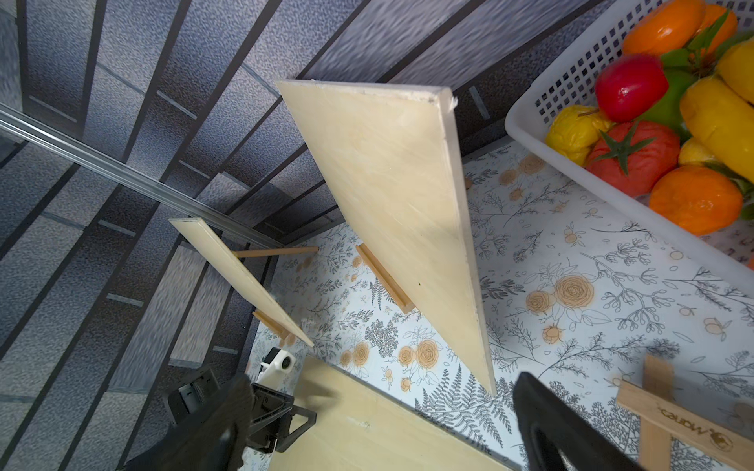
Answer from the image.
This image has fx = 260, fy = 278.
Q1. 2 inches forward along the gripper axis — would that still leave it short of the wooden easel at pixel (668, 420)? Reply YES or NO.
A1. YES

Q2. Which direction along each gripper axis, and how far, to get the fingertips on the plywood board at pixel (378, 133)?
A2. 0.1 inches to the left, 2.6 inches up and 4.9 inches forward

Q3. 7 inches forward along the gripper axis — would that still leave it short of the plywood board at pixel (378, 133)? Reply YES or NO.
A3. NO

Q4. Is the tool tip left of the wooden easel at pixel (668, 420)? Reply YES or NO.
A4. YES

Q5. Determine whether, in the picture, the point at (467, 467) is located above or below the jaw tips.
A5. below

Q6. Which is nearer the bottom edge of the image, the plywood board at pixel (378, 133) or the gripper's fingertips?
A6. the gripper's fingertips

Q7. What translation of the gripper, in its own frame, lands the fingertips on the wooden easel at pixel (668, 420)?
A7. 9.3 inches to the right, 5.3 inches down and 2.7 inches forward

